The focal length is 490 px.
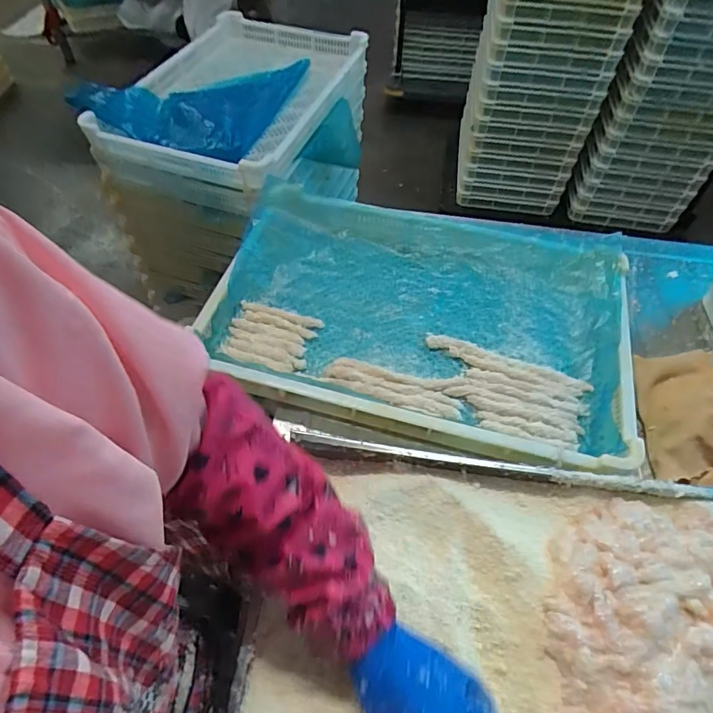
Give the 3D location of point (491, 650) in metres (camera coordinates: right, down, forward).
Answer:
(0.126, 0.276, 0.458)

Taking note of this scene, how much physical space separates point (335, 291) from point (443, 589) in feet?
1.55

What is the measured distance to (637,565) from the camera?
46.3 centimetres

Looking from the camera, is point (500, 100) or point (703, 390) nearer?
point (703, 390)

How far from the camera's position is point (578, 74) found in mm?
1529

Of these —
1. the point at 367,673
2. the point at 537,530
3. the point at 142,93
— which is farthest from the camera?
the point at 142,93

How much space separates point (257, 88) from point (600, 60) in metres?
1.05

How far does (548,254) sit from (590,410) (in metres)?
0.28

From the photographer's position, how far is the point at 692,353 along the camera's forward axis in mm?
676

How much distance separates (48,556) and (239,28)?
1609 mm

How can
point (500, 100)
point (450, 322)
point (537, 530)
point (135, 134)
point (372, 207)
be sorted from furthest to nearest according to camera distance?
point (500, 100), point (135, 134), point (372, 207), point (450, 322), point (537, 530)

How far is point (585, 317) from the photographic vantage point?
2.405 ft

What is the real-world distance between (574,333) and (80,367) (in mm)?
669

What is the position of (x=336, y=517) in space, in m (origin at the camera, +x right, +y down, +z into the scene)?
(-0.016, 0.130, 0.395)

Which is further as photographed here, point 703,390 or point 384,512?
point 703,390

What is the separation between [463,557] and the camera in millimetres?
502

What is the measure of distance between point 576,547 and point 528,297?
1.330ft

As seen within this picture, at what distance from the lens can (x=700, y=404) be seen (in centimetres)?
60.4

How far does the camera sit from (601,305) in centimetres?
72.9

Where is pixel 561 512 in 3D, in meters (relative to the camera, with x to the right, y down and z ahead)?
(0.223, 0.170, 0.530)

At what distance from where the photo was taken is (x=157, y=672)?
29.5 centimetres

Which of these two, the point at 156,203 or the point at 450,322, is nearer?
the point at 450,322

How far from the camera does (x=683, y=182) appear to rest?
1773mm
